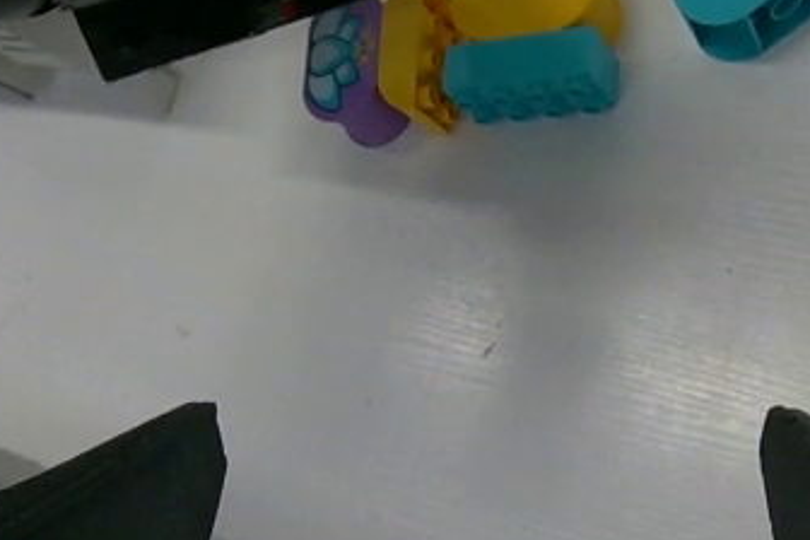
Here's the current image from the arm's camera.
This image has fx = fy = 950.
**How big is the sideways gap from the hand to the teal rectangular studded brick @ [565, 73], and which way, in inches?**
The off-center distance of the teal rectangular studded brick @ [565, 73] from the gripper centerline is 0.8 inches to the right.

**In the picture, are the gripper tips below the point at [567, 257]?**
Yes.

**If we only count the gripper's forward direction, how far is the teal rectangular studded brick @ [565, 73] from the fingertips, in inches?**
Only counting the approach direction, the teal rectangular studded brick @ [565, 73] is forward of the fingertip plane by 8.5 inches.

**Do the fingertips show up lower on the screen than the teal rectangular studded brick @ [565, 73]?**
Yes.

